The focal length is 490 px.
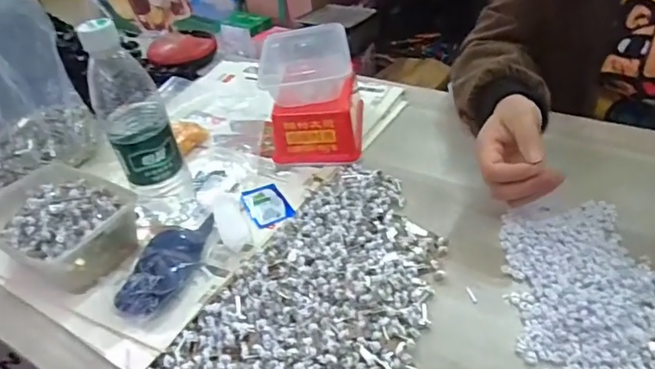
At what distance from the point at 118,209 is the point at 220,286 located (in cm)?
13.4

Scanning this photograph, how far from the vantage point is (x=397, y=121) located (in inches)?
27.32

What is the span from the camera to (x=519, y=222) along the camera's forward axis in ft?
1.685

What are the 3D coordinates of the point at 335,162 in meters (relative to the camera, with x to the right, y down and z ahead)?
(0.010, -0.028, 0.616)

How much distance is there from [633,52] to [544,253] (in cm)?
39.8

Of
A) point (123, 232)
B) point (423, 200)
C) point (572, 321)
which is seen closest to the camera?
point (572, 321)

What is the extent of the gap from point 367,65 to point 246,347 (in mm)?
1664

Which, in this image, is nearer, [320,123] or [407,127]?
[320,123]

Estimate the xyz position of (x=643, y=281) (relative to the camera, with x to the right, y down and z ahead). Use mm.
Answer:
(283, 87, 439)

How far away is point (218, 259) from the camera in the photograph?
512 mm

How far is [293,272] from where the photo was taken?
1.547 feet

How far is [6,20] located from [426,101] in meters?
0.545

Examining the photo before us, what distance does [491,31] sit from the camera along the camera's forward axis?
2.329 ft

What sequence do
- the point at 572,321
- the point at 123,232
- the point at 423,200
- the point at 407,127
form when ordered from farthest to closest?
the point at 407,127, the point at 423,200, the point at 123,232, the point at 572,321

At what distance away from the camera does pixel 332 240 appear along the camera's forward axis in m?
0.510

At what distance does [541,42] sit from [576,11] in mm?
59

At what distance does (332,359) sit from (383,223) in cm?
17.3

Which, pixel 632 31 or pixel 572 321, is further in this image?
pixel 632 31

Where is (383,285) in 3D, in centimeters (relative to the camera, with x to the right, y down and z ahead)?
(5.1, 9.4, 45.3)

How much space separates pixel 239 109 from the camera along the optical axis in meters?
0.755

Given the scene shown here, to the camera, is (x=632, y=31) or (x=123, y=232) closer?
(x=123, y=232)

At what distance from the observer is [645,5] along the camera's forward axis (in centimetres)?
66.9

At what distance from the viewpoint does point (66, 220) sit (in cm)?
49.4
